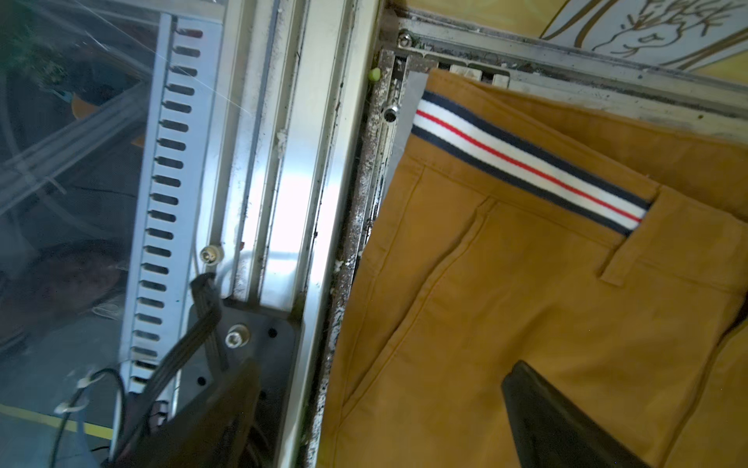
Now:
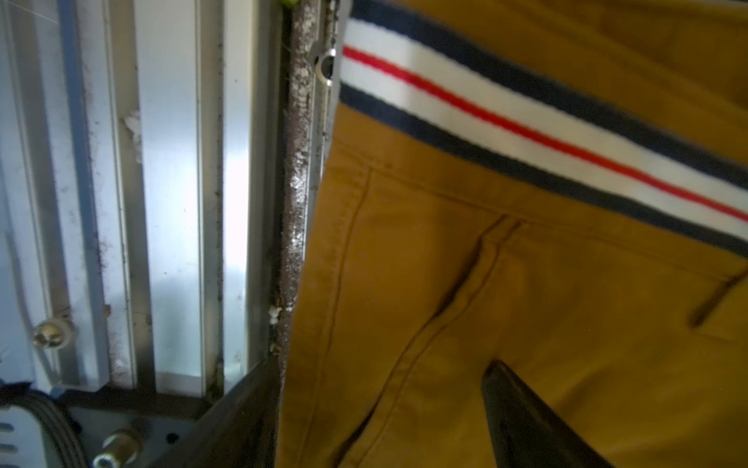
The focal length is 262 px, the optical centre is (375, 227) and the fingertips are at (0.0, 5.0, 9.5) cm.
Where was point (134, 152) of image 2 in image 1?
[277, 152]
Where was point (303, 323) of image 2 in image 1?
[370, 254]
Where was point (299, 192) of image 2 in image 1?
[364, 186]
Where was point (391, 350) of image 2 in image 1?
[422, 271]
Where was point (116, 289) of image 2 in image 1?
[250, 233]
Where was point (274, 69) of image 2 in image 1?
[360, 114]
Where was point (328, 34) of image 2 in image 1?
[390, 97]
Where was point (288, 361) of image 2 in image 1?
[353, 284]
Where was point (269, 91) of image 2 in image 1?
[356, 126]
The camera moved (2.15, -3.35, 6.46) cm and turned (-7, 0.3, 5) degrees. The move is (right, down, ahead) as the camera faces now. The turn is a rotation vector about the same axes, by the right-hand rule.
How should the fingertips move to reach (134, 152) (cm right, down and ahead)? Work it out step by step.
Match in image 1: (277, 152)
Lens distortion: small
Corrected for the turn = (277, 152) rotated by (7, -0.3, -5) degrees = (263, 125)
Disparity in x = 263 - 134 = 129 px
Pixels from centre = 263 - 375 = -112 px
Depth = (focal length * move right - pixels from centre * move ahead) / disparity = (262 * 2.15 - (-112) * 6.46) / 129 = (563.3 - (-723.52)) / 129 = 1286.82 / 129 = 10.0 cm
Right of the camera ~ -9.3 cm
Down from the camera ~ -2.7 cm
From the fingertips = (right, down, depth) - fingertips = (-9.3, -2.7, 10.0) - (0.0, 5.0, 9.5) = (-9.3, -7.7, 0.5) cm
Between the fingers? no
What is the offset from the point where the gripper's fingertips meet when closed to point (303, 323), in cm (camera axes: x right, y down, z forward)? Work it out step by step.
Match in image 1: (370, 254)
Lens distortion: small
Corrected for the turn = (370, 254) rotated by (7, -0.3, -5) degrees = (370, 222)
Disparity in y = 222 - 323 = -101 px
Pixels from centre = 222 - 227 = -5 px
Depth = (focal length * move down - pixels from centre * move ahead) / disparity = (262 * (-3.35) - (-5) * 6.46) / (-101) = (-877.7 - (-32.3)) / (-101) = -845.4 / (-101) = 8.4 cm
Right of the camera ~ -2.3 cm
Down from the camera ~ 2.9 cm
From the fingertips = (right, down, depth) - fingertips = (-2.3, 2.9, 8.4) - (0.0, 5.0, 9.5) = (-2.3, -2.1, -1.1) cm
Between the fingers? no
